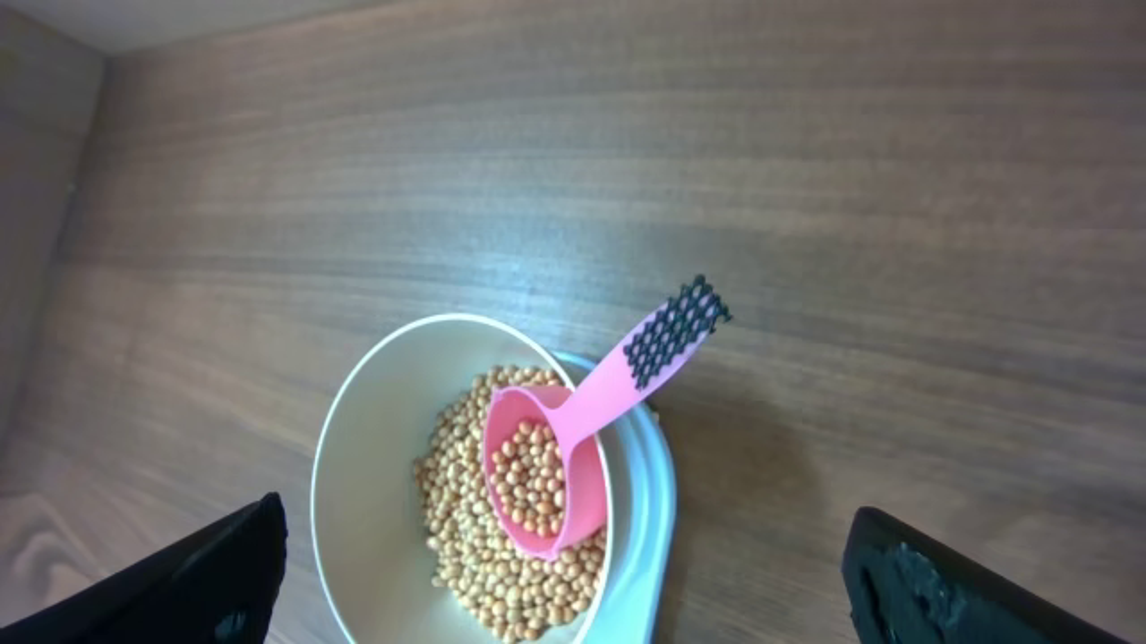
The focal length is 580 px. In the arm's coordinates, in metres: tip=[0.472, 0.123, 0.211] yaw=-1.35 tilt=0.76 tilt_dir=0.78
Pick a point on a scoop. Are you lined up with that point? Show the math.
Scoop: at (654, 349)
Going straight down, the gripper lands at: (769, 470)
Offset right in the picture ≈ -0.013 m
Offset up in the picture ≈ 0.043 m
Picture right, in the arm's axes = (cos(yaw), sin(yaw)) = (cos(-1.35), sin(-1.35)) = (0.219, -0.976)
Picture up, in the arm's axes = (-sin(yaw), cos(yaw)) = (0.976, 0.219)
Move = offset right · picture right + offset up · picture up = -0.013 · (0.219, -0.976) + 0.043 · (0.976, 0.219) = (0.039, 0.022) m
New position = tip + move = (0.472, 0.123) + (0.039, 0.022) = (0.511, 0.145) m
Distance to move = √(0.039² + 0.022²) = 0.045 m
Lined up (within 0.02 m)? 0.045 ≥ 0.02, so no
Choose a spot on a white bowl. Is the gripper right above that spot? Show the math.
White bowl: at (412, 376)
Going straight down, the gripper lands at: (769, 470)
Offset right in the picture ≈ -0.166 m
Offset up in the picture ≈ 0.046 m
Picture right, in the arm's axes = (cos(yaw), sin(yaw)) = (cos(-1.35), sin(-1.35)) = (0.219, -0.976)
Picture up, in the arm's axes = (-sin(yaw), cos(yaw)) = (0.976, 0.219)
Move = offset right · picture right + offset up · picture up = -0.166 · (0.219, -0.976) + 0.046 · (0.976, 0.219) = (0.009, 0.172) m
New position = tip + move = (0.472, 0.123) + (0.009, 0.172) = (0.481, 0.295) m
Distance to move = √(0.009² + 0.172²) = 0.172 m
Lined up (within 0.02 m)? 0.172 ≥ 0.02, so no
